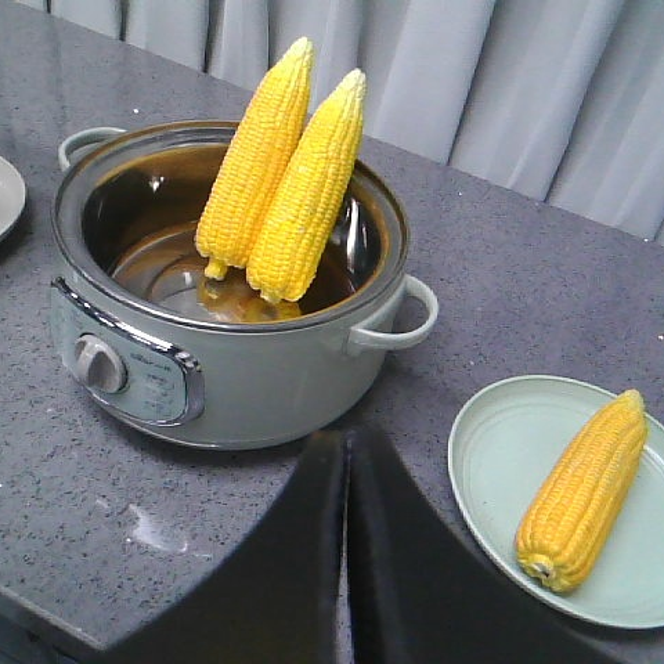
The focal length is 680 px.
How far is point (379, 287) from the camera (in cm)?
43.7
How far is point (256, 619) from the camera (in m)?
0.064
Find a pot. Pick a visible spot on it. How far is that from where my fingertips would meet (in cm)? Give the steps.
Where the fingertips would meet: pixel (349, 481), depth ≈ 12.0 cm
Pot: pixel (187, 356), depth ≈ 39.2 cm
Forward = object depth - fingertip depth = 39.2 - 12.0 = 27.2 cm
Right of the fingertips ≈ -9.3 cm
Down from the fingertips ≈ -0.4 cm
Total distance = √(forward² + right² + down²) = √(27.2² + (-9.3)² + (-0.4)²) = 28.7 cm
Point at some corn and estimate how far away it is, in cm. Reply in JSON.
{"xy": [565, 529], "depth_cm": 42.2}
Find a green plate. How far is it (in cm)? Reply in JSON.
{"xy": [660, 567], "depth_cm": 46.4}
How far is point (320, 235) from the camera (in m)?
0.500
